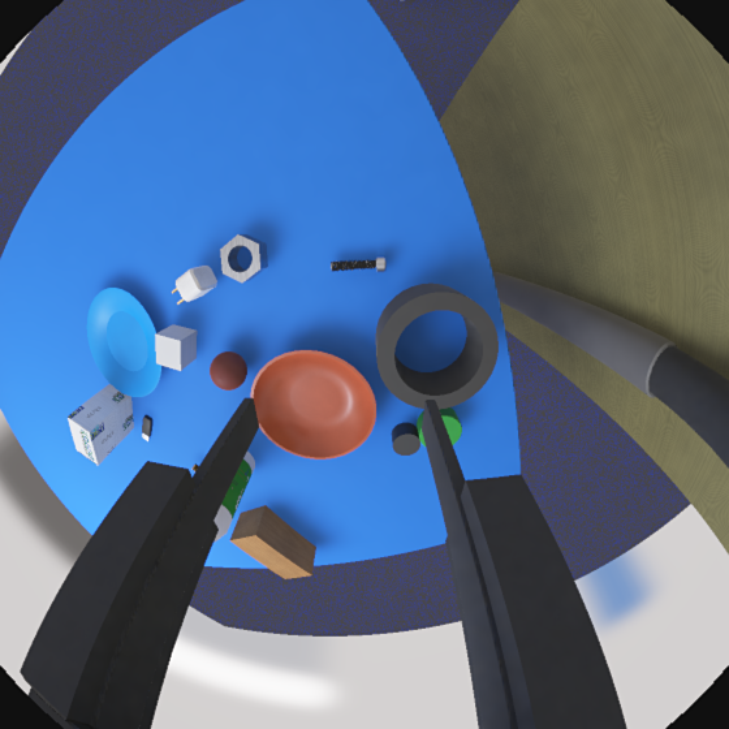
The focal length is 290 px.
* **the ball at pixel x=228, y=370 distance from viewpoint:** 25.9 cm.
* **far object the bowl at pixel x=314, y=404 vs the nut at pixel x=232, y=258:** The bowl.
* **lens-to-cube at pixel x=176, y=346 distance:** 25.2 cm.
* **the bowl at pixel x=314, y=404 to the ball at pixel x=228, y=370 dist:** 9.7 cm.
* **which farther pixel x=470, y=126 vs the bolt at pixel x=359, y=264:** Pixel x=470, y=126.
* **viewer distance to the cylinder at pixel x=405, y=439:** 30.3 cm.
